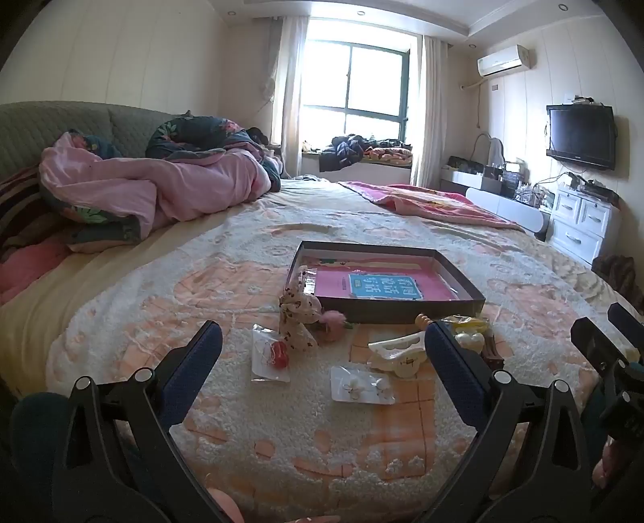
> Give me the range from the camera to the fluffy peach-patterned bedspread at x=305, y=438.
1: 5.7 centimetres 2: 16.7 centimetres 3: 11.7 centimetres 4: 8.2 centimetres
2
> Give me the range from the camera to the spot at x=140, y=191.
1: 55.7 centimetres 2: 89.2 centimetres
1
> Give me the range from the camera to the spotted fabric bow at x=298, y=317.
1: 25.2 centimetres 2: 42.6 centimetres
1
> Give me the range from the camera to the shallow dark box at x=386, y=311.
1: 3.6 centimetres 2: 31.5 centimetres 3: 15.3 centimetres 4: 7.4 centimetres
2
